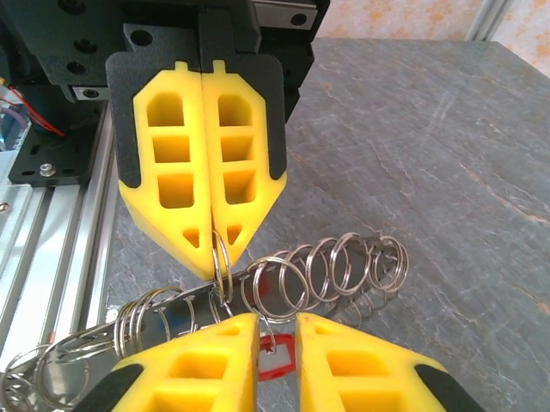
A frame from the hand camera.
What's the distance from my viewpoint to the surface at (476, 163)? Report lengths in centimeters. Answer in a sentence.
In this image, the depth of the surface at (476, 163) is roughly 41.1 centimeters.
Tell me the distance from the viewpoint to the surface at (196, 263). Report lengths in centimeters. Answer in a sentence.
The range from the camera to the surface at (196, 263) is 10.1 centimeters.
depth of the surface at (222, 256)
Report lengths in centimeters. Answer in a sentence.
The surface at (222, 256) appears at a camera distance of 10.4 centimeters.
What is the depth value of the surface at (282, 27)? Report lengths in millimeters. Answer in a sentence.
Relative to the camera, the surface at (282, 27) sits at a depth of 130 millimeters.
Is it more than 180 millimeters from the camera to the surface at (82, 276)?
yes
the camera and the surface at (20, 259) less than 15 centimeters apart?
no
